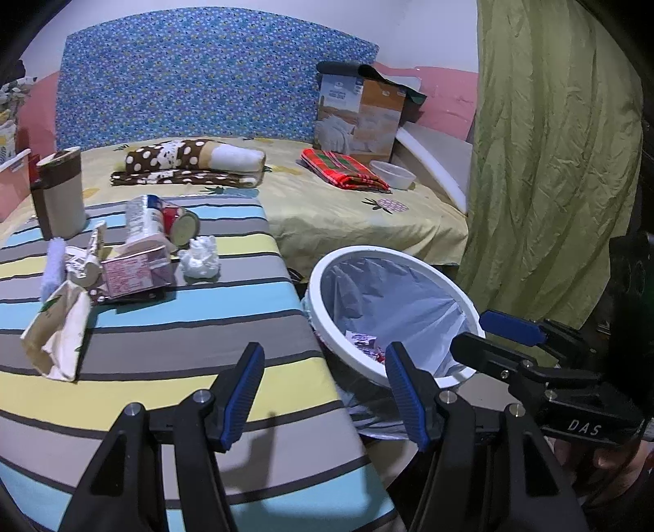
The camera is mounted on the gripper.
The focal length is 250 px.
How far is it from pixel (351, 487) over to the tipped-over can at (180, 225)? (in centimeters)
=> Around 31.5 centimeters, point to point.
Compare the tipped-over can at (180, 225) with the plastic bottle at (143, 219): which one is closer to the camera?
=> Going with the plastic bottle.
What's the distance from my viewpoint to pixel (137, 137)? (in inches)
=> I'd estimate 35.7 inches.
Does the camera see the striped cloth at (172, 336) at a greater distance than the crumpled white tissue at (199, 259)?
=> No
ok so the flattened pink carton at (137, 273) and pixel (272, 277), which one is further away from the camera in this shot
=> It would be pixel (272, 277).
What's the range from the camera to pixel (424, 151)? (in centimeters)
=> Approximately 109.4 centimeters.
